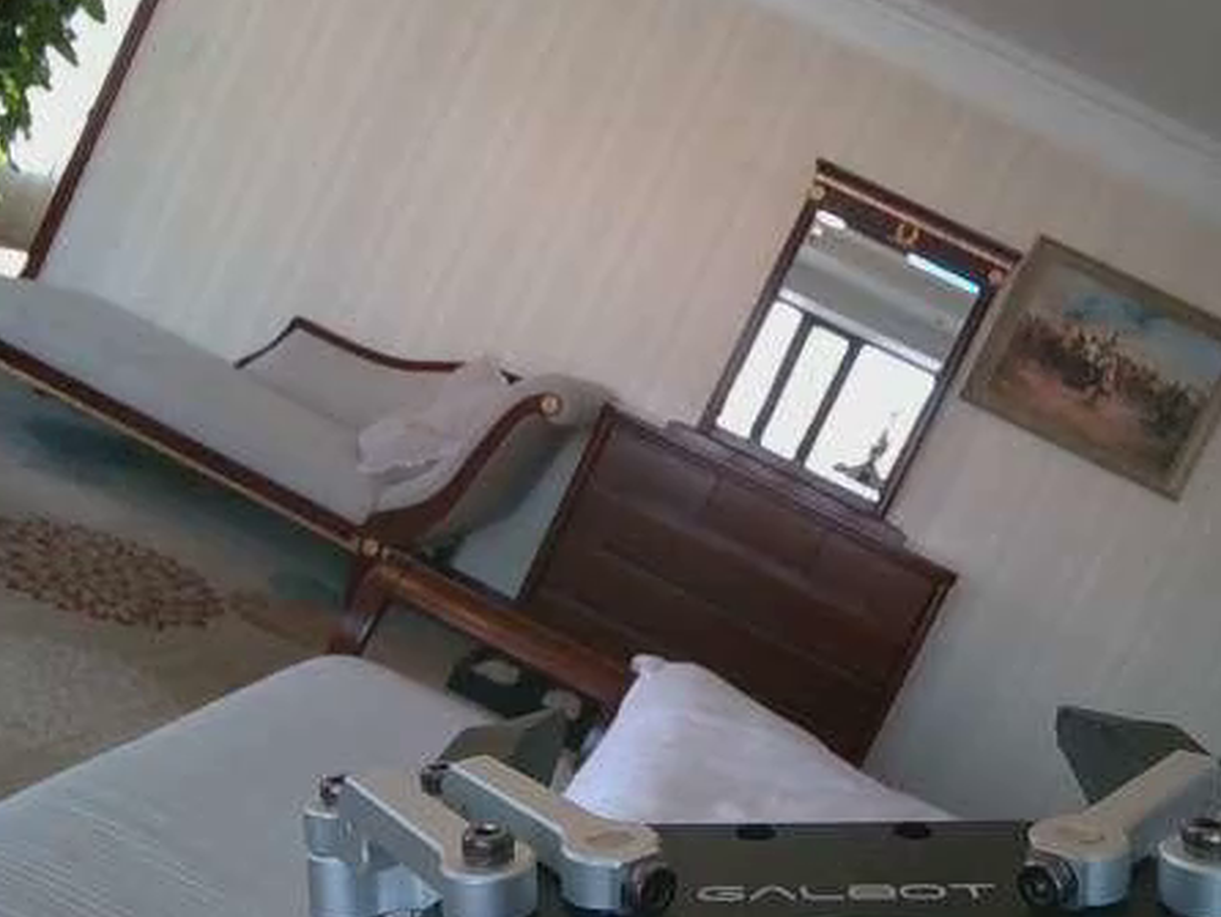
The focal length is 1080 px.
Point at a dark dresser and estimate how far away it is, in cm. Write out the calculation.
Pixel: (685, 551)
Opposite edges: (564, 500), (907, 664)
Size in the image = sqrt((907 - 564)^2 + (664 - 500)^2) = 380 px
Real size: about 113.0 cm
Distance = focal length * real size / size in the image = 1080 * 113.0 / 380 = 321.2 cm
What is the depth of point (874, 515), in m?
3.625
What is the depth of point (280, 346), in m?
3.623
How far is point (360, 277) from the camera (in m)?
3.704
